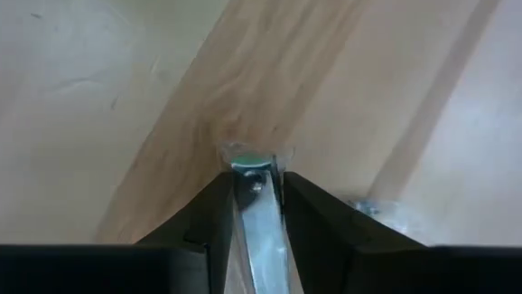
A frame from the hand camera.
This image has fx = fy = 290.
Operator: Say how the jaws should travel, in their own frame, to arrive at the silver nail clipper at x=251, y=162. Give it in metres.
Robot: left 0.004, then up 0.010, then back 0.001
